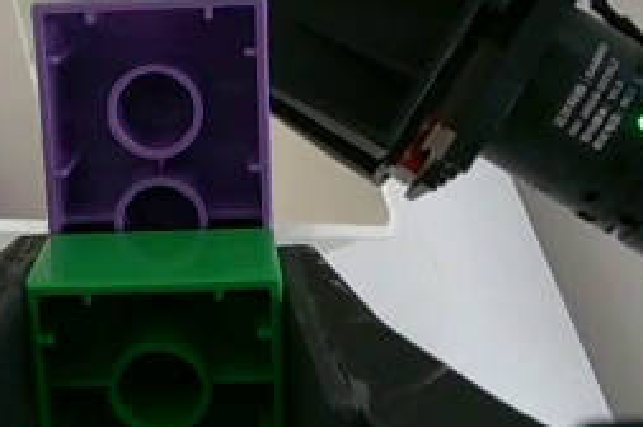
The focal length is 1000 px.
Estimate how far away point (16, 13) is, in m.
0.386
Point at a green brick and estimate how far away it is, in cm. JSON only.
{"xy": [153, 324], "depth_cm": 12.8}
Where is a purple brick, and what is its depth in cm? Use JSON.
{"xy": [153, 87], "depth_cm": 14.3}
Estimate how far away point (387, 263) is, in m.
0.631
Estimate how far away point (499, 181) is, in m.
0.812
